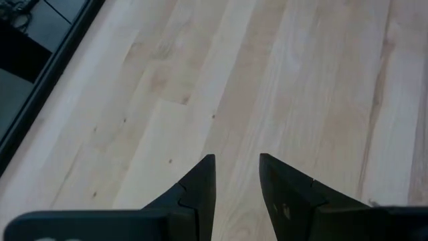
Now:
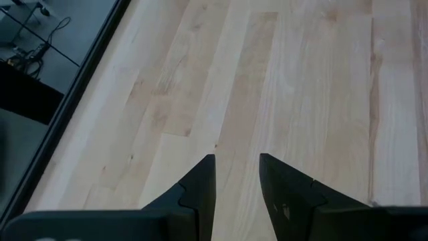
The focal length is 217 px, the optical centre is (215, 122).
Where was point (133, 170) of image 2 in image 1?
[125, 133]
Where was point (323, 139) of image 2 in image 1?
[323, 119]
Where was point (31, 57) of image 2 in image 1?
[18, 9]
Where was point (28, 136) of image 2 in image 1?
[14, 94]
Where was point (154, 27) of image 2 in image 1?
out of view
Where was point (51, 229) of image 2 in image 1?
on the gripper
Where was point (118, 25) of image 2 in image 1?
out of view
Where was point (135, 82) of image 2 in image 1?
[133, 43]
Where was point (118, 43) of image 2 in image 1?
out of view
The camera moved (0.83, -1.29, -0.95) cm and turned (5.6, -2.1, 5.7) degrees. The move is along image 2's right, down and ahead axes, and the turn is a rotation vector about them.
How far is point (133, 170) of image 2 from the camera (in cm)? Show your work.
Match in image 1: (125, 133)
Lens distortion: small
Corrected for the turn = (125, 133) rotated by (-5.6, 2.1, -5.7) degrees = (136, 163)
Parallax in y = 163 − 170 = -7 px, too small to triangulate
Depth ≈ 32.9 cm
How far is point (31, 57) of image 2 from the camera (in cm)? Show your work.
Match in image 1: (18, 9)
Lens distortion: small
Corrected for the turn = (18, 9) rotated by (-5.6, 2.1, -5.7) degrees = (31, 56)
Parallax in y = 56 − 57 = -1 px, too small to triangulate
Depth ≈ 208.2 cm
